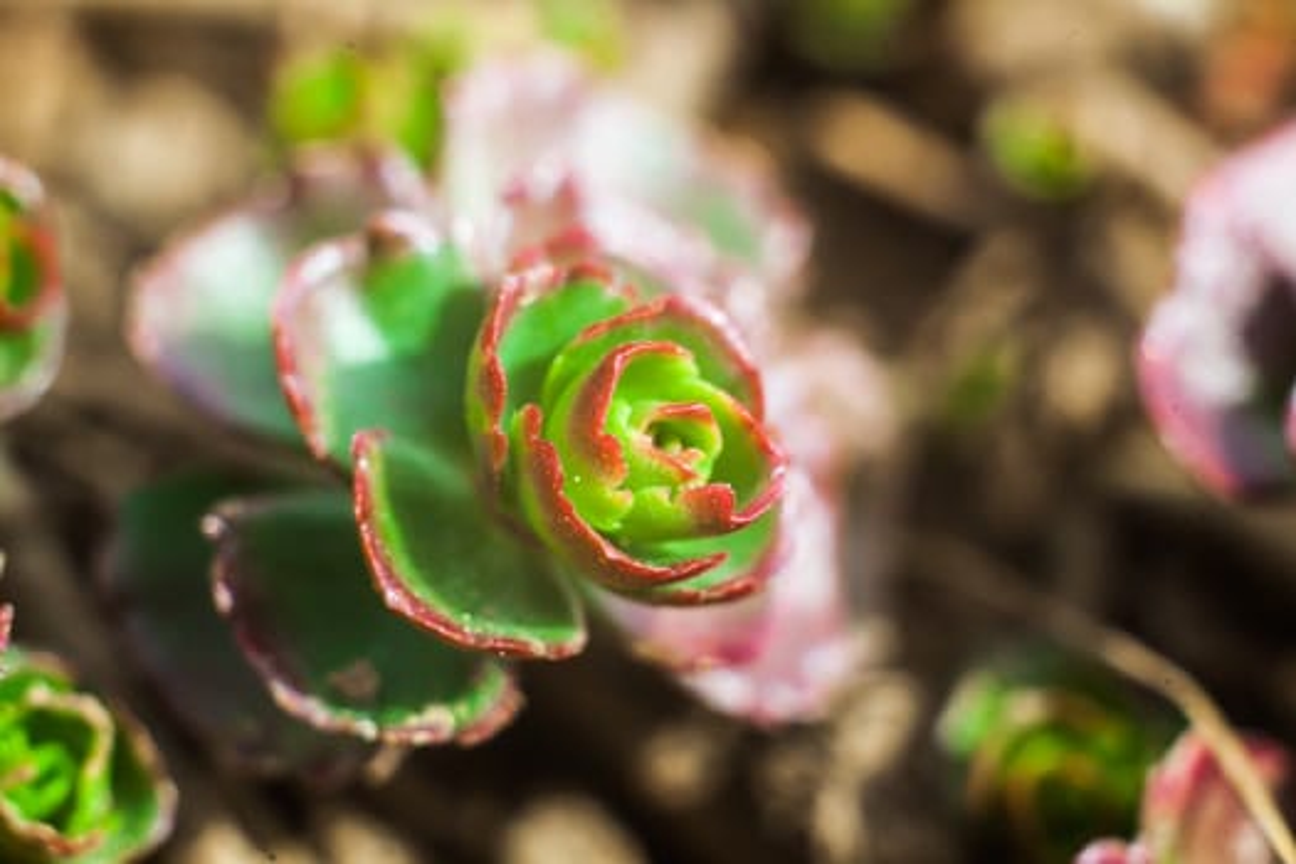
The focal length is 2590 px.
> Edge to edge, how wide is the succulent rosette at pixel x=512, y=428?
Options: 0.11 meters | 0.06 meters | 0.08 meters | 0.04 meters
0.04 meters
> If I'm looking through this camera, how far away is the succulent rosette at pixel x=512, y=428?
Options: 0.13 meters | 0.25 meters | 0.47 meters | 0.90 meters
0.13 meters
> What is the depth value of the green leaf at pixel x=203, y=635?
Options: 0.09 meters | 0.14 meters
0.14 meters
